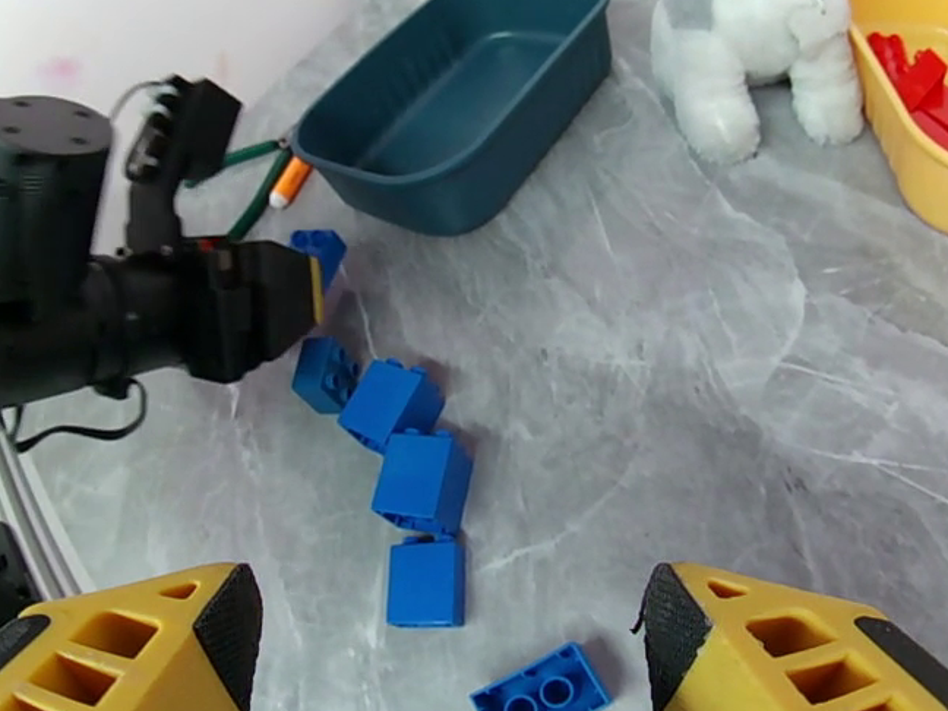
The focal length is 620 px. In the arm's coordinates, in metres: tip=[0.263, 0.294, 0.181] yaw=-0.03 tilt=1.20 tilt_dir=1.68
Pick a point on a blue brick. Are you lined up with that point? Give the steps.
Blue brick: pixel (558, 691)
Spot straight below the gripper: (586, 661)
Offset right in the image ≈ -0.013 m
Offset up in the image ≈ -0.011 m
Image right, in the arm's axes = (cos(yaw), sin(yaw)) = (cos(-0.03), sin(-0.03)) = (1.000, -0.030)
Image up, in the arm's axes = (-sin(yaw), cos(yaw)) = (0.030, 1.000)
Move = offset right × image right + offset up × image up = -0.013 × (1.000, -0.030) + (-0.011) × (0.030, 1.000) = (-0.013, -0.011) m
Goal = tip + move = (0.263, 0.294) + (-0.013, -0.011) = (0.250, 0.283) m
Length of the move = √((-0.013)² + (-0.011)²) = 0.017 m
Lined up (within 0.02 m)? 0.017 < 0.02, so yes
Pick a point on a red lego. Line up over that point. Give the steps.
Red lego: pixel (923, 79)
Spot straight below the gripper: (586, 661)
Offset right in the image ≈ 0.267 m
Offset up in the image ≈ 0.250 m
Image right, in the arm's axes = (cos(yaw), sin(yaw)) = (cos(-0.03), sin(-0.03)) = (1.000, -0.030)
Image up, in the arm's axes = (-sin(yaw), cos(yaw)) = (0.030, 1.000)
Move = offset right × image right + offset up × image up = 0.267 × (1.000, -0.030) + 0.250 × (0.030, 1.000) = (0.275, 0.242) m
Goal = tip + move = (0.263, 0.294) + (0.275, 0.242) = (0.538, 0.536) m
Length of the move = √(0.275² + 0.242²) = 0.366 m
Lined up before moving (within 0.02 m)? 0.366 ≥ 0.02, so no
